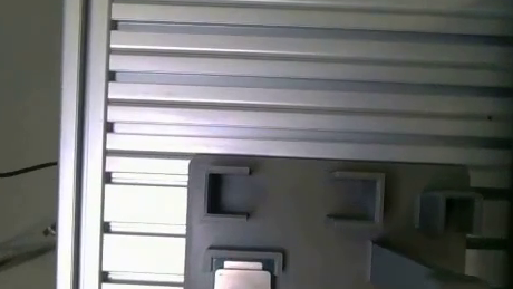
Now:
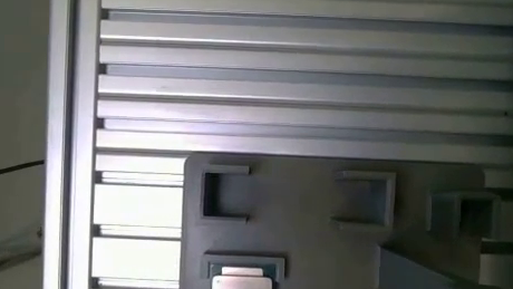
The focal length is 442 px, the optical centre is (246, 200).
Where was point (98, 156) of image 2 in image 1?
[108, 158]
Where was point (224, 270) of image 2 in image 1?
[226, 264]
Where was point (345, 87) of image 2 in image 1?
[339, 93]
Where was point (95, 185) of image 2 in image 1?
[105, 185]
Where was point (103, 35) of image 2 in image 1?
[112, 44]
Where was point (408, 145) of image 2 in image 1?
[398, 147]
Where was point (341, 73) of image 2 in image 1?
[335, 80]
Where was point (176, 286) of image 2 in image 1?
[181, 279]
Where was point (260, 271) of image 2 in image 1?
[260, 265]
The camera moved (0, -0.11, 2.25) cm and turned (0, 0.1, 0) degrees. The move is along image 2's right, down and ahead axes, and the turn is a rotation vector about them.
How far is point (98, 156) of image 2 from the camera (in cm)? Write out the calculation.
Match in image 1: (108, 158)
Lens distortion: small
Without the rotation = (108, 158) rotated by (0, -0.1, 0) degrees = (107, 158)
Disparity in x = 107 − 98 = 9 px, too small to triangulate
Estimated depth ≈ 32.4 cm
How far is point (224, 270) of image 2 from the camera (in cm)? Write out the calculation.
Match in image 1: (226, 264)
Lens distortion: small
Without the rotation = (226, 264) rotated by (0, -0.1, 0) degrees = (225, 264)
Disparity in y = 264 − 270 = -6 px, too small to triangulate
Estimated depth ≈ 30.6 cm
